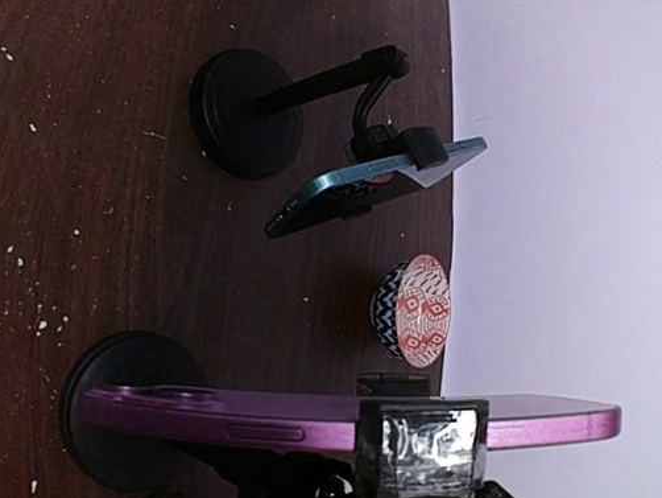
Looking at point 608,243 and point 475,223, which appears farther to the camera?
point 475,223

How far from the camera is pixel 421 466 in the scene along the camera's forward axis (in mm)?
80

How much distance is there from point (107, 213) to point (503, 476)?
0.581m

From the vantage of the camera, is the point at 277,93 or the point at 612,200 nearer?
the point at 277,93

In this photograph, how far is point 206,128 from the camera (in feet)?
1.035

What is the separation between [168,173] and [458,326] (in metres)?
0.480

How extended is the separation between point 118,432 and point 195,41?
0.963ft

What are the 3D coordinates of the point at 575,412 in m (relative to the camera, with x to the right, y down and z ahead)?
(0.058, 0.038, 0.090)

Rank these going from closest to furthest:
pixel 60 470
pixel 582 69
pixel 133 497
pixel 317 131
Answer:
1. pixel 60 470
2. pixel 133 497
3. pixel 317 131
4. pixel 582 69

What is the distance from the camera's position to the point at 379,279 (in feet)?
1.617

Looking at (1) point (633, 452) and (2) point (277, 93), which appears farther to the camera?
(1) point (633, 452)

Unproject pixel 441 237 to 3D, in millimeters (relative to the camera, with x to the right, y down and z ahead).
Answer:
(154, -17, 613)

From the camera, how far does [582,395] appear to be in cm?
50.0

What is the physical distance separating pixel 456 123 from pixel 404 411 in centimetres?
69.4

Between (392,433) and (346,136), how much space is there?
409mm

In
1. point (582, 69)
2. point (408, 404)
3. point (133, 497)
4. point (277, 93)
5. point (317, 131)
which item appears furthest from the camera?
point (582, 69)

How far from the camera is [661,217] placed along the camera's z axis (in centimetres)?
47.5

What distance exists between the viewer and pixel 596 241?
0.529 meters

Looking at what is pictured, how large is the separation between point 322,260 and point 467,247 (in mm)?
312

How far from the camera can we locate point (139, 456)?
254 millimetres

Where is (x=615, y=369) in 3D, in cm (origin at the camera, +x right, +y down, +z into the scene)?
(36.6, 14.9, 48.0)

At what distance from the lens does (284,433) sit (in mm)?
91

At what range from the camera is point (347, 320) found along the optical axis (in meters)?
0.447
